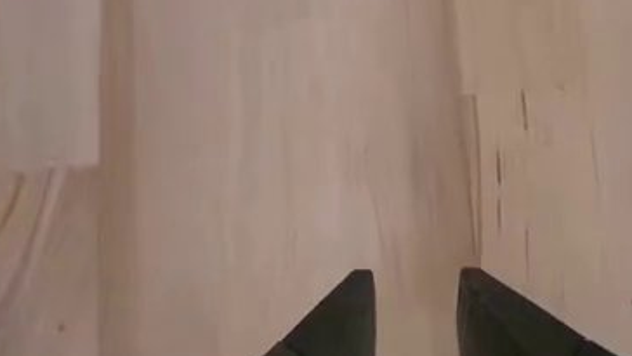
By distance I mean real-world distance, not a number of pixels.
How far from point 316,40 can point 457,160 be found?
0.069 m

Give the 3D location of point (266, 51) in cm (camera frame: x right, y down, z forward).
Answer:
(-1.8, -4.8, 21.7)

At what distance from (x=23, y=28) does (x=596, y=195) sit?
231 mm

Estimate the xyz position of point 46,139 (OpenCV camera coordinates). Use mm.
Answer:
(-106, -15, 232)

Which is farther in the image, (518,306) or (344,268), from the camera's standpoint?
(344,268)

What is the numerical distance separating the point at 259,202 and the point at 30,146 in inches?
3.83

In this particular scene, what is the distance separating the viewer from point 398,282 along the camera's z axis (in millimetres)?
194

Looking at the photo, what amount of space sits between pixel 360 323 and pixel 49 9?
0.215 metres

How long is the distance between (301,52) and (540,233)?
109 mm

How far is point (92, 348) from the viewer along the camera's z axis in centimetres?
21.6

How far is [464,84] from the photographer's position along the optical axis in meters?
0.198

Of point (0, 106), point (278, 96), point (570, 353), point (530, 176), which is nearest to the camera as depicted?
point (570, 353)

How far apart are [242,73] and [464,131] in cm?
8.6

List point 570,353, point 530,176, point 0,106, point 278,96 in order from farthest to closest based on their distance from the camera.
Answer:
1. point 0,106
2. point 278,96
3. point 530,176
4. point 570,353

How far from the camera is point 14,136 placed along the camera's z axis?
23.5 cm

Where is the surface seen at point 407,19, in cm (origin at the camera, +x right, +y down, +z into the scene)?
(3.4, -5.8, 20.7)

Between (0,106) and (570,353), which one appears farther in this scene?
(0,106)

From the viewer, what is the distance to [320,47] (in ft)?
0.697

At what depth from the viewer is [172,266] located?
0.213 m

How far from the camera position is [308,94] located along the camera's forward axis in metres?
0.211

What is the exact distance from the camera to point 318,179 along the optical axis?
0.674 feet

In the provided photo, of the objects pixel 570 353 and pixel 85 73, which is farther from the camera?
pixel 85 73

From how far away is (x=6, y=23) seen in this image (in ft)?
0.799
